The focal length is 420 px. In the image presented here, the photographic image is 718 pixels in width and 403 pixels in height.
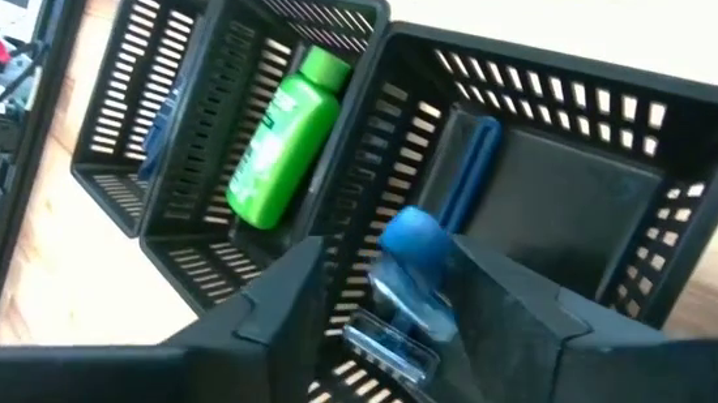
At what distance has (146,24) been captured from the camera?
0.970ft

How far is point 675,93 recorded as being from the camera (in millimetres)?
104

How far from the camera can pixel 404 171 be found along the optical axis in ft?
0.621

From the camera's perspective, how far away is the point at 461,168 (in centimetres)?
17.8

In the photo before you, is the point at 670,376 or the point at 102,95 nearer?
the point at 670,376

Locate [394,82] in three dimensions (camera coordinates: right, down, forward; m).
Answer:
(0.014, -0.046, 0.163)

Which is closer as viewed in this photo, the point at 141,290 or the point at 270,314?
the point at 270,314

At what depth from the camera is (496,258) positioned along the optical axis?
9.0 centimetres

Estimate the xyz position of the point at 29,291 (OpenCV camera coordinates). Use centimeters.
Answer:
(-35.7, 9.7, 45.5)

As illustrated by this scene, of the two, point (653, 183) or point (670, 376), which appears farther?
point (653, 183)

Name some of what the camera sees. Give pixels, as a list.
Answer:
- thin blue plastic razor [410, 268]
- black mesh bin [669, 124]

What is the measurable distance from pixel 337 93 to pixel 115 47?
0.182 m

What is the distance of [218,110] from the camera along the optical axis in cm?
23.6

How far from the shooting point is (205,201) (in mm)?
252

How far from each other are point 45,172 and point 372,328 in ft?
1.483

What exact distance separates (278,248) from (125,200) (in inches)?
4.53

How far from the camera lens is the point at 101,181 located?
0.292 meters

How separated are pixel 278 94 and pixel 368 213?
0.270ft
